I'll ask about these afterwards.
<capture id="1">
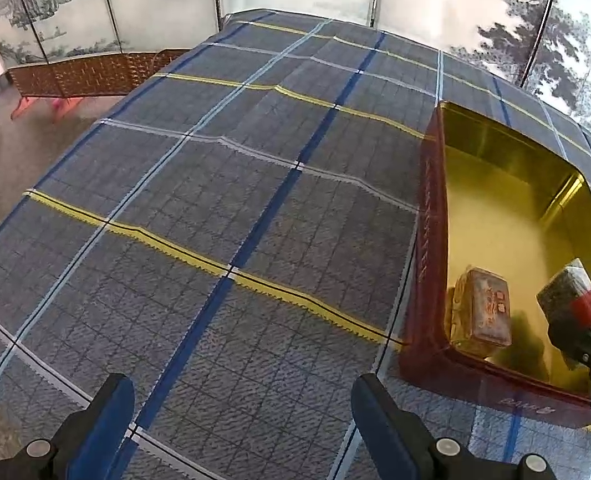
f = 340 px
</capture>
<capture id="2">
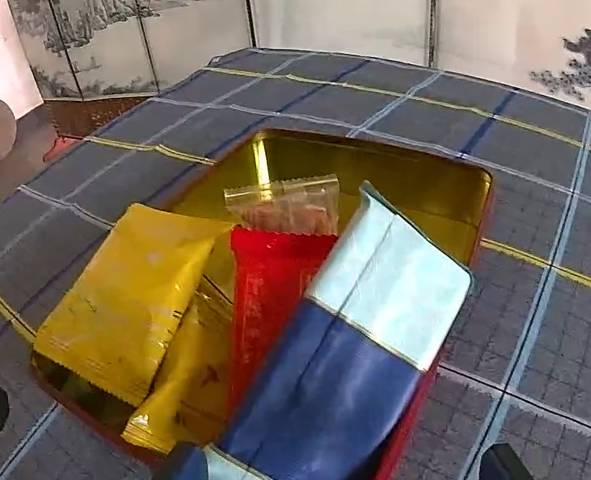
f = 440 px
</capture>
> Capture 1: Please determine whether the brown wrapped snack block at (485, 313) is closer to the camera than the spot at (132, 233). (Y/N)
Y
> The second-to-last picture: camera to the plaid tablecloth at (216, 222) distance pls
~8.9in
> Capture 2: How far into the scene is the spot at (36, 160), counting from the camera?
~86.5in
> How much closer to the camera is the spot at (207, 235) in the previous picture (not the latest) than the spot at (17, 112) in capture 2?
91.3in
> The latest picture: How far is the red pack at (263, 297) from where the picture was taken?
~6.5in
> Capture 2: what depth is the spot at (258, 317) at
~6.4in
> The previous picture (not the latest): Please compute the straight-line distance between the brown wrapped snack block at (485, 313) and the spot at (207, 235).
~7.1in
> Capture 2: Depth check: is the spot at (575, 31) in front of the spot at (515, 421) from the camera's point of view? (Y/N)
N
